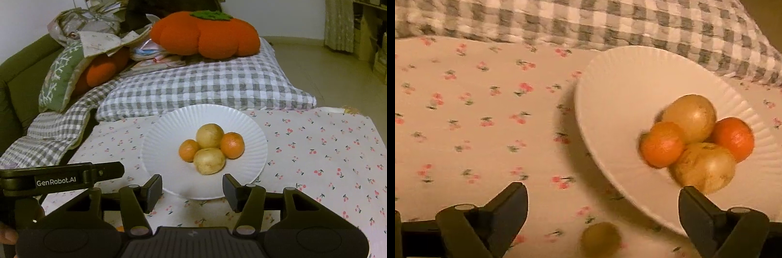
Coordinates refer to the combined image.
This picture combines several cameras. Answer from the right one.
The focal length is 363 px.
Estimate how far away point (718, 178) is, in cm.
27.7
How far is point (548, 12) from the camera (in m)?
0.39
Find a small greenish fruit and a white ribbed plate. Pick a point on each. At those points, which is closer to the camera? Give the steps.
Small greenish fruit: pixel (600, 240), depth ≈ 24.3 cm
White ribbed plate: pixel (614, 97), depth ≈ 33.0 cm
Depths: 24.3 < 33.0
Closer: small greenish fruit
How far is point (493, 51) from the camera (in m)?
0.37
